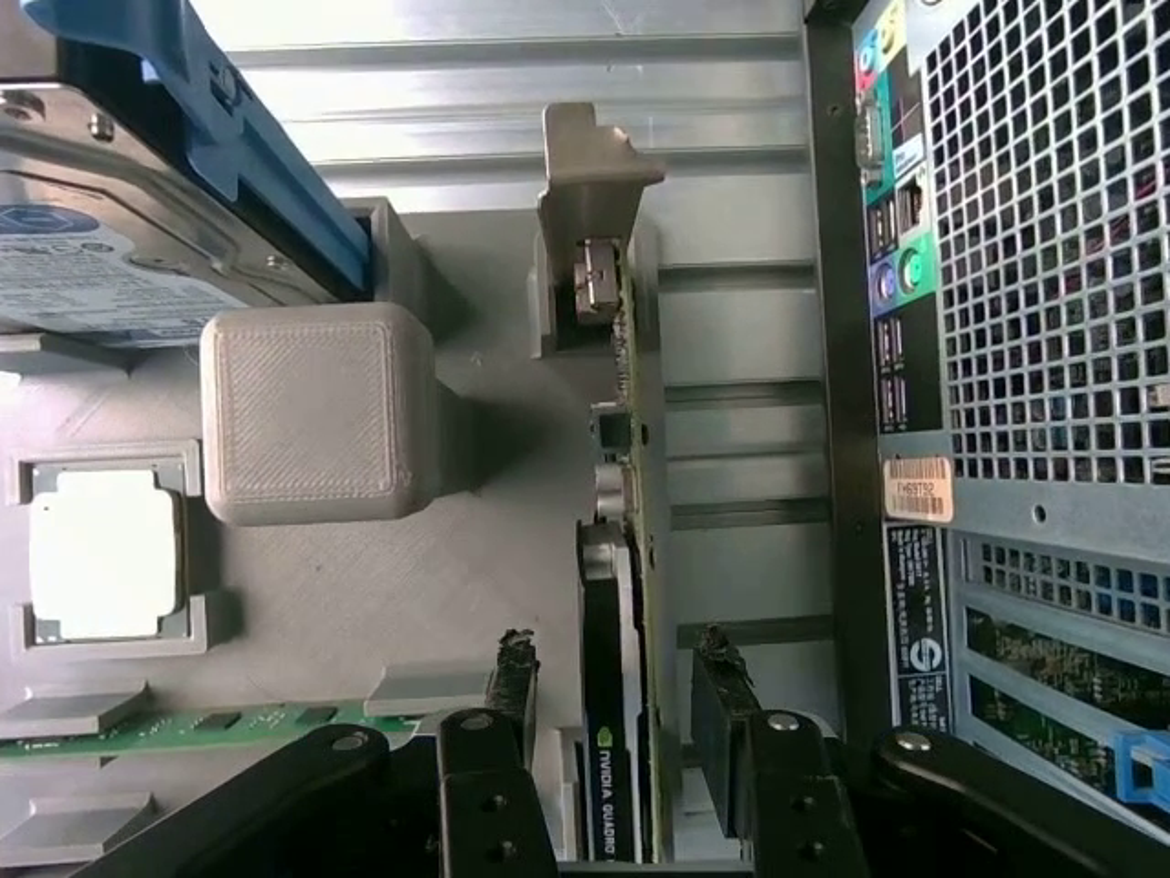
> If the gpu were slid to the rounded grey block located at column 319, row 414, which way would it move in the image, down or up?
up
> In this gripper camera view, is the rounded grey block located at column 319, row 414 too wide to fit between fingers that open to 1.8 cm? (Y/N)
Y
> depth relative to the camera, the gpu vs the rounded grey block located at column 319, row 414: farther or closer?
farther
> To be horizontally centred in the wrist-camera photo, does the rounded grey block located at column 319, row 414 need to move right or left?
right
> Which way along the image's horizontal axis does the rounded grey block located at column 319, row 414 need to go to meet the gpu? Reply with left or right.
right
